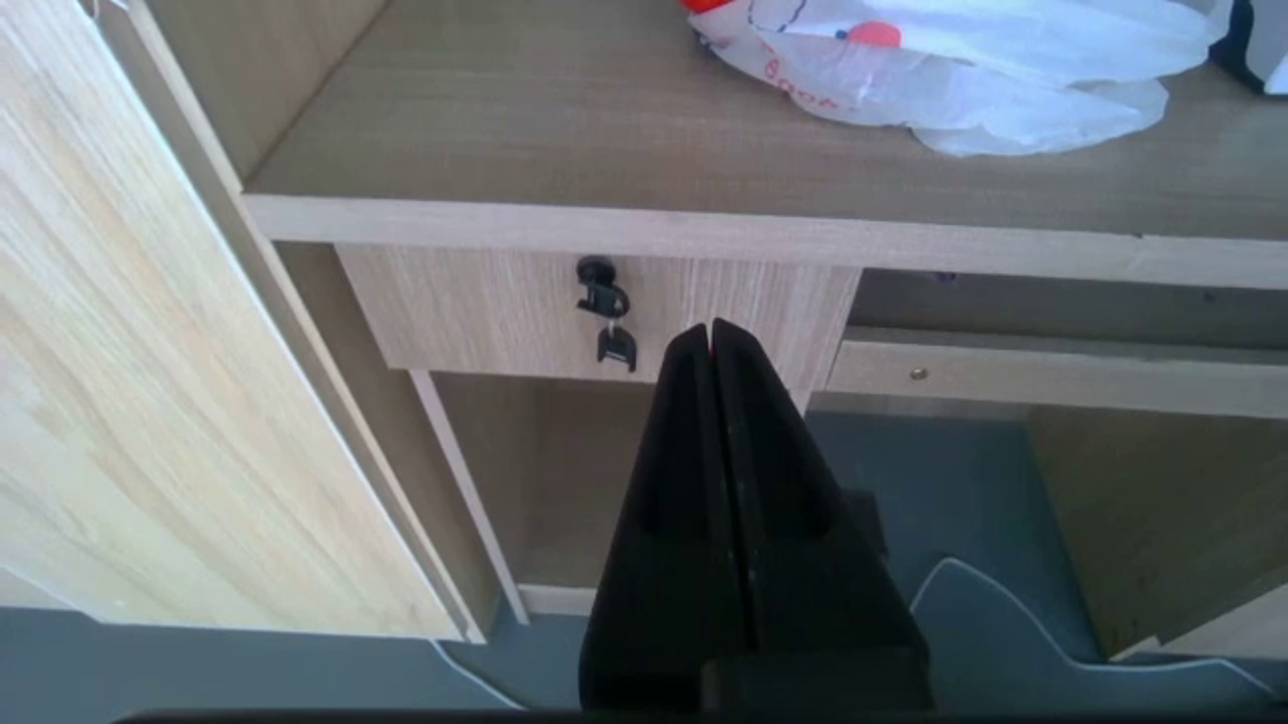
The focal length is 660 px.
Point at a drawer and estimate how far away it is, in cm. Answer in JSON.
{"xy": [471, 310], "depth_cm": 39.7}
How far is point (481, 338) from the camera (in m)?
0.415
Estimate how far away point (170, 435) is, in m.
0.466
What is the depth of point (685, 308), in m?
0.385
